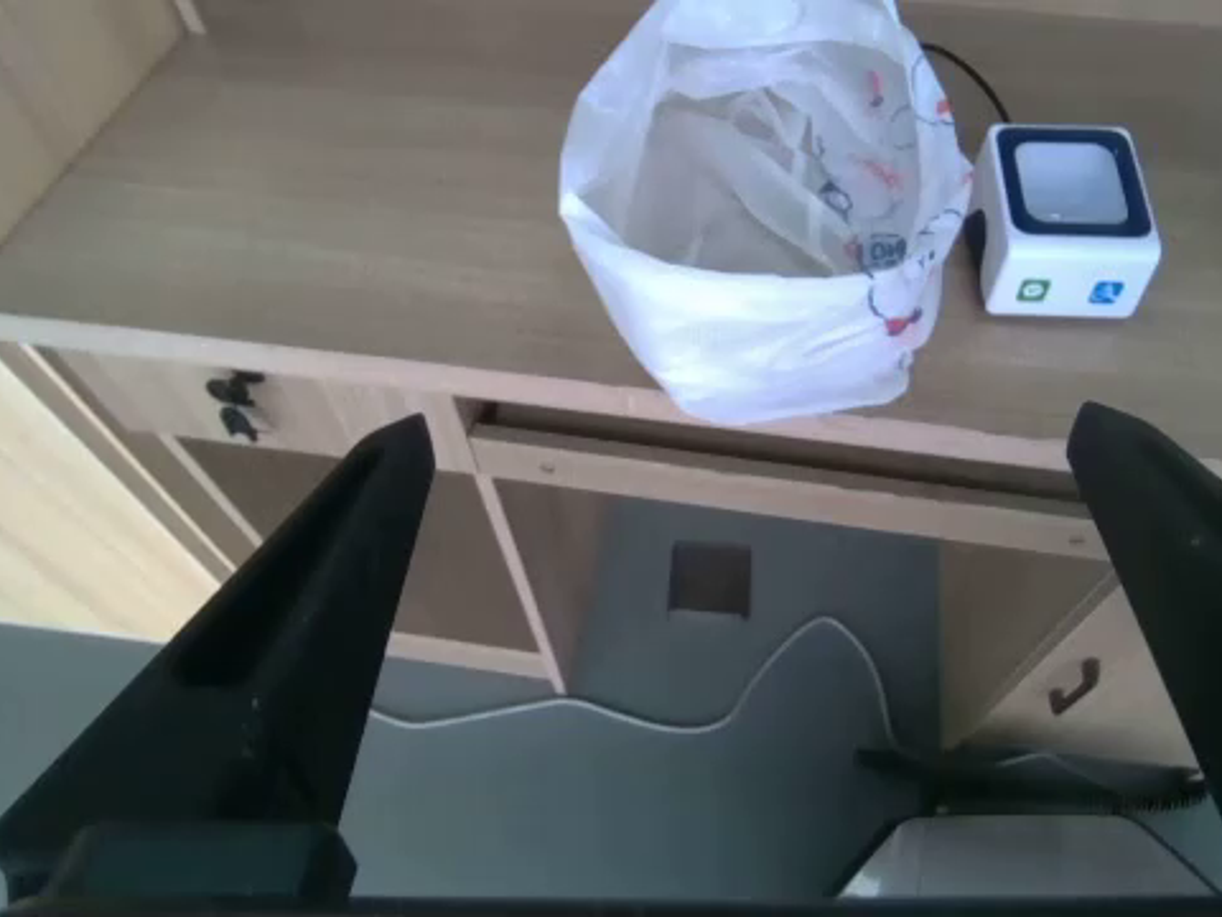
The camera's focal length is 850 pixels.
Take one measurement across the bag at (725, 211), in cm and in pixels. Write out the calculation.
Actual span ≈ 22.2 cm
Endpoints: (561, 211), (963, 211)
Apparent span = 963 - 561 = 402 px
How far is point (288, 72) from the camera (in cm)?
67.3
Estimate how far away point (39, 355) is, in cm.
59.9
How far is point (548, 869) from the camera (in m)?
0.997
